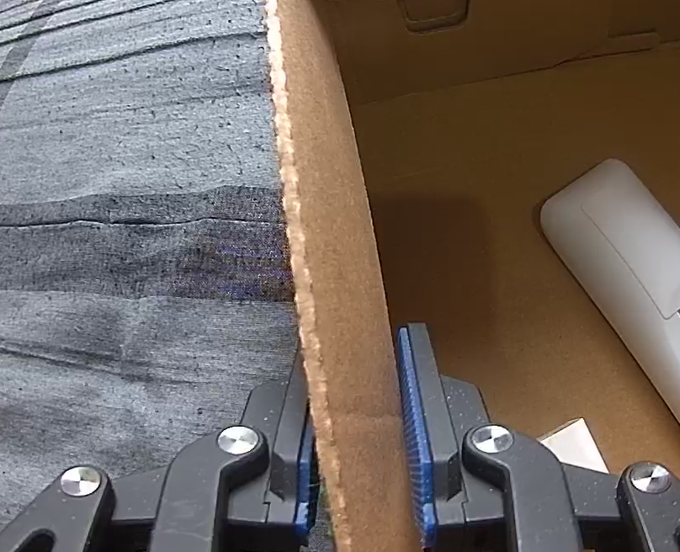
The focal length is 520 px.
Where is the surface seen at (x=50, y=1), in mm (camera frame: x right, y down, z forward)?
(-251, -222, 344)

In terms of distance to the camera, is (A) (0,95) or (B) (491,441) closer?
(B) (491,441)

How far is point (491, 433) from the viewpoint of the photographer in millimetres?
84

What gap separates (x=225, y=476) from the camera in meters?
0.08

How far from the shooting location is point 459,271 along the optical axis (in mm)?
197

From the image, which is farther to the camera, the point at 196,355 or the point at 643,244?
the point at 196,355

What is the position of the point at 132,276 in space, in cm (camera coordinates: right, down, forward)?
(-9.6, 0.2, 22.7)

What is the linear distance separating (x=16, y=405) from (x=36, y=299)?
0.180 feet

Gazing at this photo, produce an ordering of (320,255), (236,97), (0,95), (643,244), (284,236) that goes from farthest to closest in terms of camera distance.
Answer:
(0,95)
(236,97)
(284,236)
(643,244)
(320,255)

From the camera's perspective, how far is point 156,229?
23.4cm

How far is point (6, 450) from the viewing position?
0.20 meters

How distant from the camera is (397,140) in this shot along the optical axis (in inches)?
8.70

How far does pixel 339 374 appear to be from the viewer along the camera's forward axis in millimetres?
89

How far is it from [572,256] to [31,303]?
0.25 meters

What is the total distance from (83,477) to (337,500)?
0.04 metres

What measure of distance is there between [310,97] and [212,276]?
118 mm

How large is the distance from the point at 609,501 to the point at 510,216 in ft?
0.48

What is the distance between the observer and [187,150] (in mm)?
249

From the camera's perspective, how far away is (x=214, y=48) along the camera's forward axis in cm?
27.4

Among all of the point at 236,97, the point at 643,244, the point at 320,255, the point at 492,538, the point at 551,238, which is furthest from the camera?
the point at 236,97

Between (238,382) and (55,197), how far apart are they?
156mm

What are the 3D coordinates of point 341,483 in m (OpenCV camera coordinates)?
(0.000, 0.033, 0.077)

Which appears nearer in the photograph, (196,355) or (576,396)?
(576,396)
